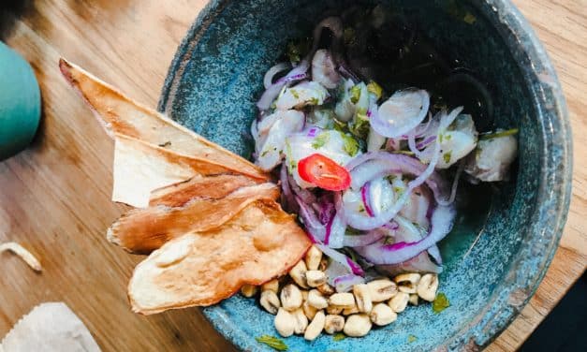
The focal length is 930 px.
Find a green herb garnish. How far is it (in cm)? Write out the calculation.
Pixel: (499, 134)
Opposite edges: (479, 138), (519, 130)
Apparent size = √((519 - 479)² + (138 - 130)²) = 41 px
Actual size ≈ 1.8 cm
Distance from the camera = focal length · actual size / apparent size = 930 · 1.8 / 41 = 40.8 cm
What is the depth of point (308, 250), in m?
0.444
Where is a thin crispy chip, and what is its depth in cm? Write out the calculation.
Pixel: (149, 123)
Opposite edges: (59, 66), (267, 179)
Apparent size = √((267 - 59)² + (179 - 66)²) = 237 px
Actual size ≈ 11.1 cm
Distance from the camera = focal length · actual size / apparent size = 930 · 11.1 / 237 = 43.6 cm
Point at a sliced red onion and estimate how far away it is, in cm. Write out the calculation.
Pixel: (385, 168)
Opposite edges: (344, 215), (437, 153)
Apparent size = √((437 - 344)² + (215 - 153)²) = 112 px
Actual size ≈ 5.3 cm
Distance from the camera = focal length · actual size / apparent size = 930 · 5.3 / 112 = 44.0 cm
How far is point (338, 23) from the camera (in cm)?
45.3
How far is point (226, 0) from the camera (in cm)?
42.5
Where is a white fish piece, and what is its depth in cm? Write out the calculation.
Pixel: (279, 138)
Opposite edges: (261, 168), (296, 110)
Apparent size = √((296 - 261)² + (168 - 110)²) = 68 px
Actual size ≈ 3.2 cm
Distance from the camera = focal length · actual size / apparent size = 930 · 3.2 / 68 = 43.8 cm
